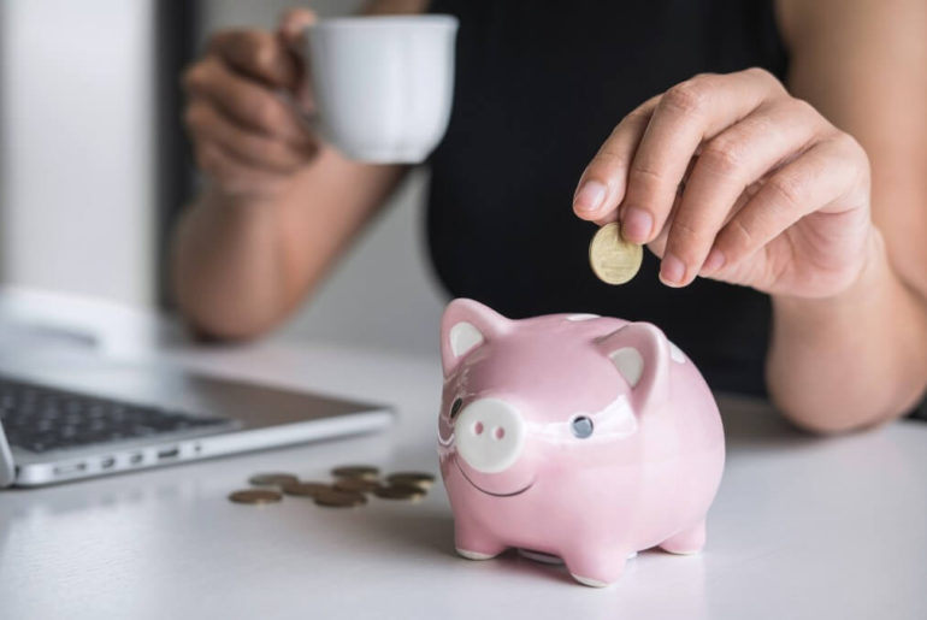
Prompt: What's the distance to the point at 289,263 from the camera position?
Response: 52.3 in.

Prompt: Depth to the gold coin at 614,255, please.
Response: 27.2 in.

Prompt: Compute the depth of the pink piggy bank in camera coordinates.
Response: 25.8 in.

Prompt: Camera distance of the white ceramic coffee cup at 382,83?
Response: 37.2 in.

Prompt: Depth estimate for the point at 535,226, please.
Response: 46.9 in.

